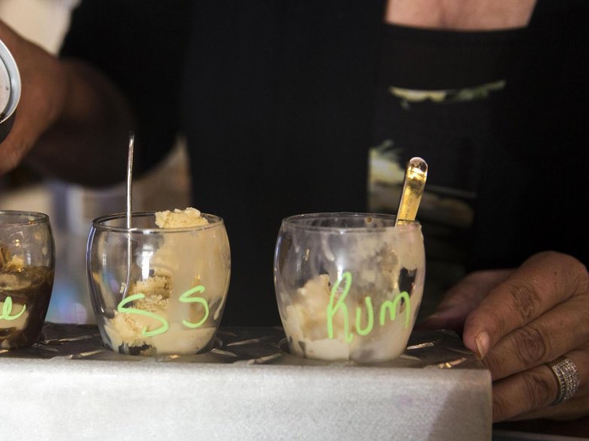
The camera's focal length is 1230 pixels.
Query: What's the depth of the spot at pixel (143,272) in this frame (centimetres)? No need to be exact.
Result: Its depth is about 60 cm.
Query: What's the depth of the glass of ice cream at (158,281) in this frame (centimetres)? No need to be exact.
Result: Its depth is about 60 cm.
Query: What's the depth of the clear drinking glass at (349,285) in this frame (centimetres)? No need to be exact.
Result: Its depth is about 58 cm.
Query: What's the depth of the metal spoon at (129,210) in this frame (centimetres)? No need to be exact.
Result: Its depth is about 62 cm.
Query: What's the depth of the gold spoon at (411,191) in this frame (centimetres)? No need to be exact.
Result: Its depth is about 61 cm.
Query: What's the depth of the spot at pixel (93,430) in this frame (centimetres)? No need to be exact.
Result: Its depth is about 59 cm.
